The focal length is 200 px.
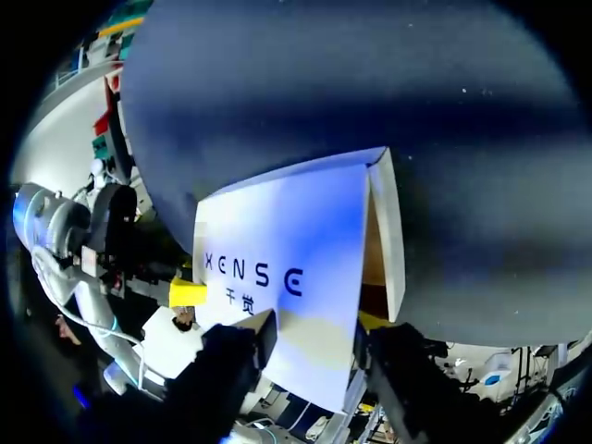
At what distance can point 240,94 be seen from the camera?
13.2cm

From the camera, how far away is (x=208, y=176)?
0.229 metres

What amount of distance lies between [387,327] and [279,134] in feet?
0.506

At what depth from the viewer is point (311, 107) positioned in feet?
0.381

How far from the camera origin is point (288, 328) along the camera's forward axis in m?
0.108

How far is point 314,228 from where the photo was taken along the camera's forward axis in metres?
0.099

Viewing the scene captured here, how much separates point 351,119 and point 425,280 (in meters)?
0.152

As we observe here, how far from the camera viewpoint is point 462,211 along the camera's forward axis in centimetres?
10.4

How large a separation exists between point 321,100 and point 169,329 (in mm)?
3351

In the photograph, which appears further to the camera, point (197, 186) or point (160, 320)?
point (160, 320)

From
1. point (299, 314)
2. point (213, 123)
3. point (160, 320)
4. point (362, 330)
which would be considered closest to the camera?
point (362, 330)

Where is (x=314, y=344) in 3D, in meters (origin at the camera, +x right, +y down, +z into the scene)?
(0.003, 0.060, 0.096)

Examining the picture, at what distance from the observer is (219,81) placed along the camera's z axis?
0.129 metres

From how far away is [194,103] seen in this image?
0.159m

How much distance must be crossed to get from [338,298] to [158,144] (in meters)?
0.409

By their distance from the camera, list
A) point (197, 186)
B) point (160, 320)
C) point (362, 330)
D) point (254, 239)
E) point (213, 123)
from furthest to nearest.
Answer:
1. point (160, 320)
2. point (197, 186)
3. point (213, 123)
4. point (254, 239)
5. point (362, 330)

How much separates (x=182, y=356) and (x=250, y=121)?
339.7 cm

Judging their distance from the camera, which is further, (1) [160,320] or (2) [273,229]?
(1) [160,320]

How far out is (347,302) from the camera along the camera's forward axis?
0.285 feet

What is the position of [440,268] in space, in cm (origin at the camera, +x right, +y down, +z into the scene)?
(11.5, 2.8, 14.0)

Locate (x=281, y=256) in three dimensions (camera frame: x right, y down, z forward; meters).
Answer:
(-0.016, 0.012, 0.114)

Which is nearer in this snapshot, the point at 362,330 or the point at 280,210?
the point at 362,330

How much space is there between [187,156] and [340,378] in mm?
317
